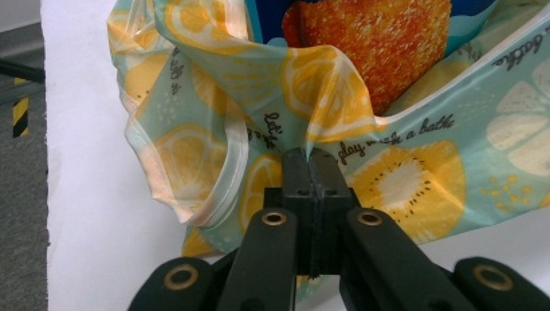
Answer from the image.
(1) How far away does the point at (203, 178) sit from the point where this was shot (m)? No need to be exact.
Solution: About 0.11 m from the camera.
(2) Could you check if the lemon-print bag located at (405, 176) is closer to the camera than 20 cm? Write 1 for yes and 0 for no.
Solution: 1
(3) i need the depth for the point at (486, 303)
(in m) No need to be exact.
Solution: Looks like 0.05 m.
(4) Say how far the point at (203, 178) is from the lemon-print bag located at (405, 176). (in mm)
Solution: Just about 82 mm.
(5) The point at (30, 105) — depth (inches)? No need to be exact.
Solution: Around 42 in.
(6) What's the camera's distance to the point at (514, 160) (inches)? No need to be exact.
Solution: The point at (514, 160) sits about 4 in away.
